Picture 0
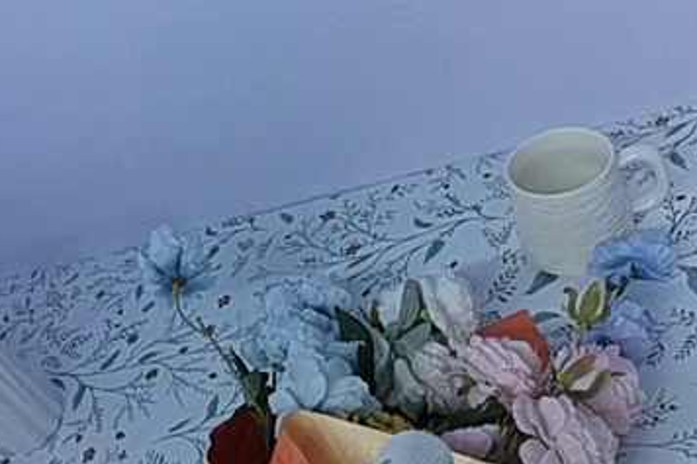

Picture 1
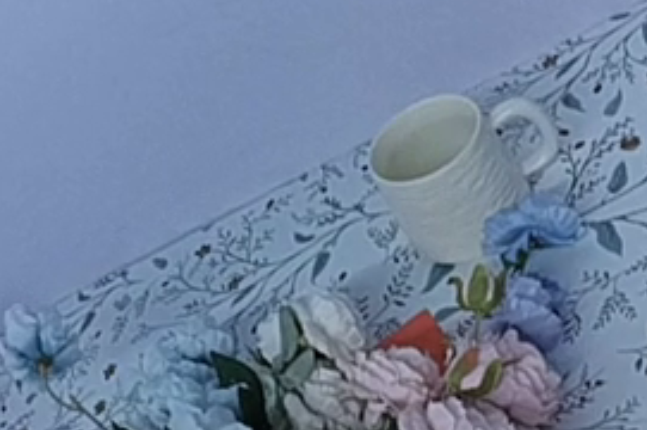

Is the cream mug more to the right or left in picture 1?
Right
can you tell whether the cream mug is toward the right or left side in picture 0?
Right
